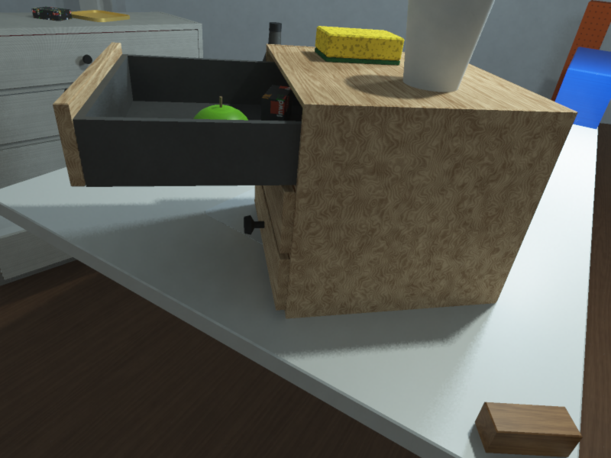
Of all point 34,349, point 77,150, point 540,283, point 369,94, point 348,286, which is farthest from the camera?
point 34,349

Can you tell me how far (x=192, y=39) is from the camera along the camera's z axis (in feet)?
5.128

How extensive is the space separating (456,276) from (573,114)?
21.9 centimetres

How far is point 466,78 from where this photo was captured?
0.542m

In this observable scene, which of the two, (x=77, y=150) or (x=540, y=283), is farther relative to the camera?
(x=540, y=283)

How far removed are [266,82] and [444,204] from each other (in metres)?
0.321

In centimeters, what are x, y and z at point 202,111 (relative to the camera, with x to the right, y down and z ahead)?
(-10.1, -11.6, 42.7)

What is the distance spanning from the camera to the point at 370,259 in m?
0.497

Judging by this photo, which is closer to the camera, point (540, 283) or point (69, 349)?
point (540, 283)

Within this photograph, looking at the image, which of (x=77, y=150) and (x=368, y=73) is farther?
(x=368, y=73)

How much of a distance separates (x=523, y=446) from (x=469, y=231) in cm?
22.4

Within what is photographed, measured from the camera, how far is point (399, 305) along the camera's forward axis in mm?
548

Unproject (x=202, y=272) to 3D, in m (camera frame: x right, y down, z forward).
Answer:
(-0.139, 0.059, 0.582)

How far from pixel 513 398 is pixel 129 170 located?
17.59 inches

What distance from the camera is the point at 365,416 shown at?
0.436m

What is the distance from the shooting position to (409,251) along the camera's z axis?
502 millimetres

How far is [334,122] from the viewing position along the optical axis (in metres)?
0.399

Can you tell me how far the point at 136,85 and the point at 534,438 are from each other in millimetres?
621

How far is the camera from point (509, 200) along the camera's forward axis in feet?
1.605

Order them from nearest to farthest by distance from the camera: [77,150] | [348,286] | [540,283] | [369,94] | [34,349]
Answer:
[77,150]
[369,94]
[348,286]
[540,283]
[34,349]

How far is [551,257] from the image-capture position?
690 millimetres

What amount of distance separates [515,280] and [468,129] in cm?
30.1

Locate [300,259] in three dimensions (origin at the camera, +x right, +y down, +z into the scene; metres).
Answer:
(-0.005, 0.034, 0.478)
